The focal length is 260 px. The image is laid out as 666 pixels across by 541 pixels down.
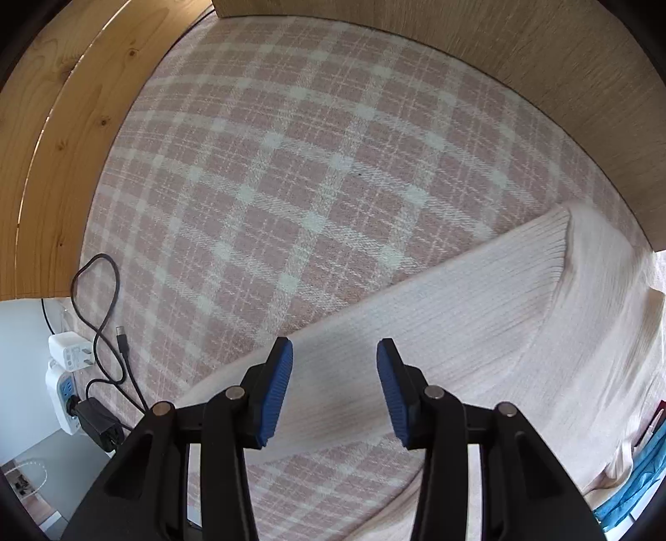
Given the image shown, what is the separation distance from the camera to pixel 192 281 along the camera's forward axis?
0.167m

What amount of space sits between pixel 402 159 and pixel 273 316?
0.430ft

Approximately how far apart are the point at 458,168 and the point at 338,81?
0.340ft

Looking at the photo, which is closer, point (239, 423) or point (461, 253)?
point (239, 423)

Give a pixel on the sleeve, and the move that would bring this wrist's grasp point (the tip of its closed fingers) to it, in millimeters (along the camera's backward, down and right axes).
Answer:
(437, 308), offset (-20, -17, 63)

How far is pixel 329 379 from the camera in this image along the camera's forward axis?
159 mm

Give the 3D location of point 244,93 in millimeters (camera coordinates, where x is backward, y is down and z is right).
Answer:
(-147, -137, -66)

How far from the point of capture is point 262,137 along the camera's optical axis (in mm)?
151

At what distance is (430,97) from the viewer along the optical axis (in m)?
0.141

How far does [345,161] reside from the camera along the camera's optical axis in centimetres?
15.0

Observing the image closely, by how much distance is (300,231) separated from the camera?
0.512 feet

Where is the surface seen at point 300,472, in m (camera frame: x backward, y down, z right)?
(-0.173, 0.168, -0.029)

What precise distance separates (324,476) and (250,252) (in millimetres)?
193

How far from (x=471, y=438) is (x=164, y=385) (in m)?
0.233

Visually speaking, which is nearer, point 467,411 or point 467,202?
point 467,411

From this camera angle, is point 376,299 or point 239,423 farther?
point 376,299

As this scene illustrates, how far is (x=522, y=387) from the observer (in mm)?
147

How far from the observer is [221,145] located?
0.154 metres
